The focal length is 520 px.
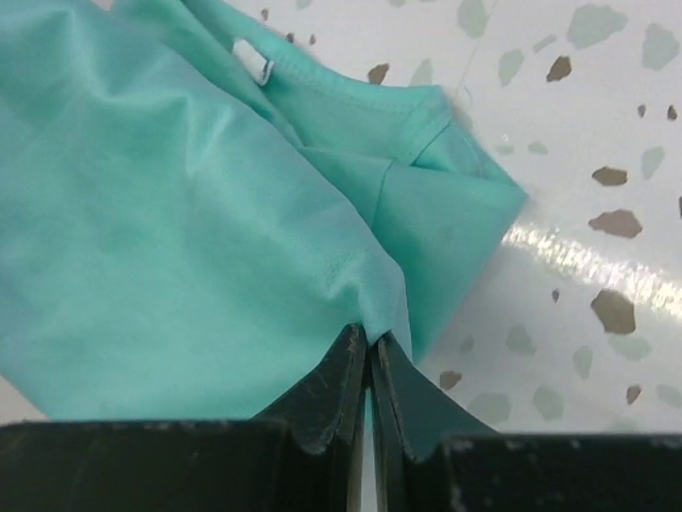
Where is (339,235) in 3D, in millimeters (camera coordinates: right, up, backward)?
(0, 6, -158)

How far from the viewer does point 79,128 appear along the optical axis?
8.45 inches

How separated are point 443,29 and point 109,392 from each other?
0.224 metres

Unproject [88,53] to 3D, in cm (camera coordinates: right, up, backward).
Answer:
(-9.6, 7.7, -20.3)

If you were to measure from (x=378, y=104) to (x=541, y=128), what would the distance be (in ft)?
0.245

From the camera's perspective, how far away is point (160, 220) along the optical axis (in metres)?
0.216

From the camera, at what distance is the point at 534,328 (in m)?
0.223

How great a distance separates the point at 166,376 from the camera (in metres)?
0.222

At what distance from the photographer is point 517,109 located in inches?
8.99

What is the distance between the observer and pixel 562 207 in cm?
22.1

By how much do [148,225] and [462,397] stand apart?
0.515 ft

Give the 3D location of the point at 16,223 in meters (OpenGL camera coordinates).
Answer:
(-0.146, 0.015, -0.239)

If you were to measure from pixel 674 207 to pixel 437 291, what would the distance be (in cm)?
10.6

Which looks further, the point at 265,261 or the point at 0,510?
the point at 265,261

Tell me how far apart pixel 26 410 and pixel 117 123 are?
20.0 centimetres

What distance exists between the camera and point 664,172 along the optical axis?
21.0 centimetres

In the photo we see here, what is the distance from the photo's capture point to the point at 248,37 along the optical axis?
0.264 meters

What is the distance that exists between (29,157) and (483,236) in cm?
19.9

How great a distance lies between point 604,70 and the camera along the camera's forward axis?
0.218 meters

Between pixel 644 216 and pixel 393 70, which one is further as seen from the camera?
pixel 393 70

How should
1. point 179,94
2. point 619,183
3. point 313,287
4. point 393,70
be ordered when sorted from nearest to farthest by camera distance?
point 313,287 < point 179,94 < point 619,183 < point 393,70

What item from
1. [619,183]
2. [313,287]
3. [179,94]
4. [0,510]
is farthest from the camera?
[619,183]
